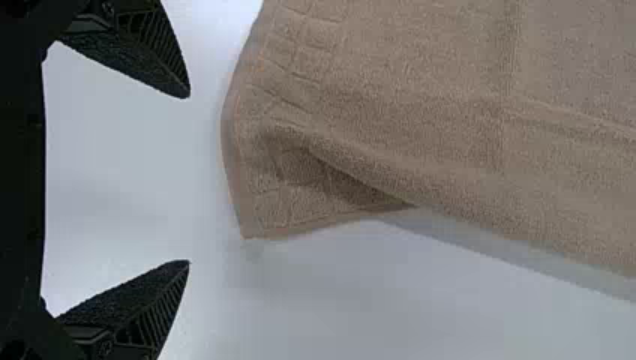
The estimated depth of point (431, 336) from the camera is 212 mm.
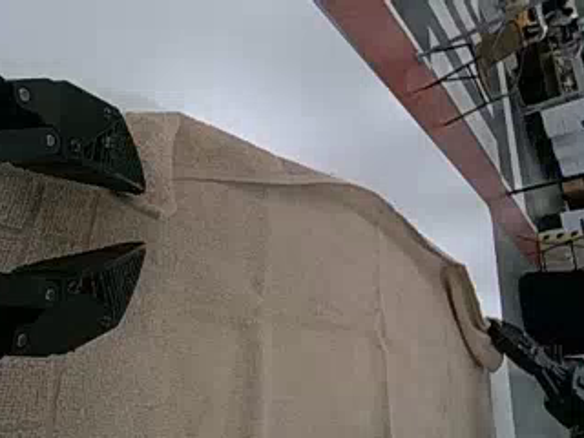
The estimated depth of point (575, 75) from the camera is 7080 mm.
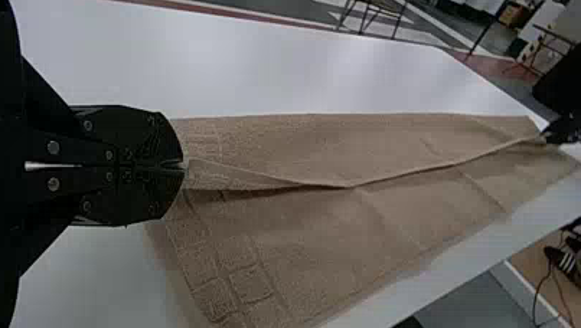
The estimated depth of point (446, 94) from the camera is 699 mm.
